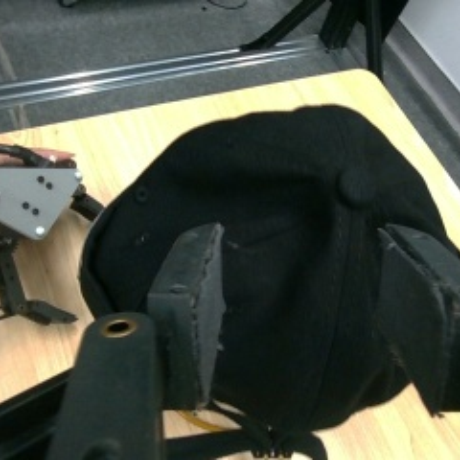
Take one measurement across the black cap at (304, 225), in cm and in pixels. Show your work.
Actual size ≈ 11.8 cm
Edge pixels: (221, 346), (373, 127)
Apparent size = √((373 - 221)² + (346 - 127)²) = 267 px
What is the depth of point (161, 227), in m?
0.193
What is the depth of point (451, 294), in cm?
7.3
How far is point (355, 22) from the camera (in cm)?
147.1
